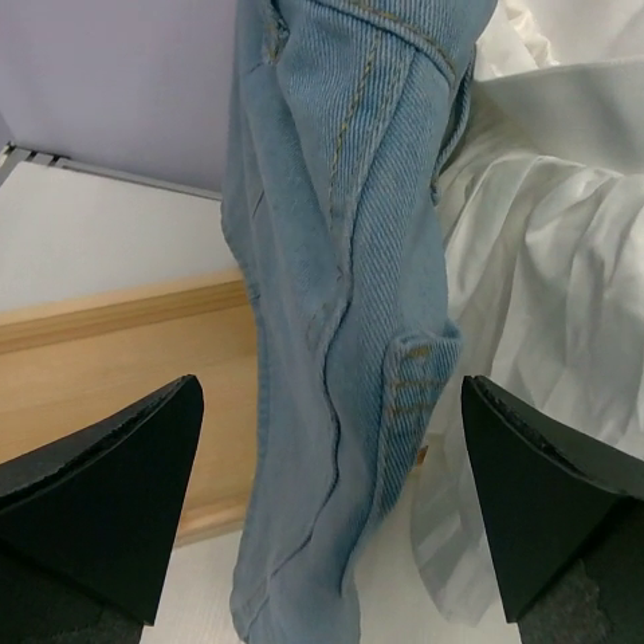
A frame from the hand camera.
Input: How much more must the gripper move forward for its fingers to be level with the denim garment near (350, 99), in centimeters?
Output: Roughly 3.6 cm
